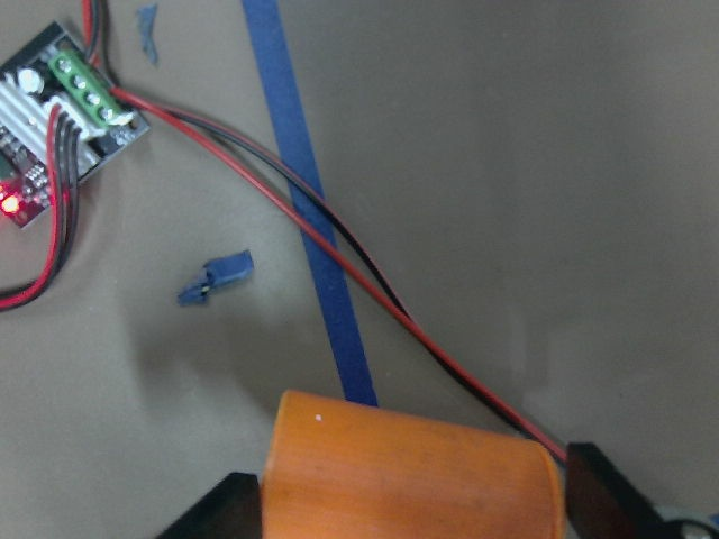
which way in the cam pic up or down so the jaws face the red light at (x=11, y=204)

Up.

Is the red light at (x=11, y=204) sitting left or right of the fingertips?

Left.

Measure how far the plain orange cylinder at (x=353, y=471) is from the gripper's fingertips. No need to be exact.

32 mm.

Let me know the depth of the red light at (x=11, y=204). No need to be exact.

153 mm.

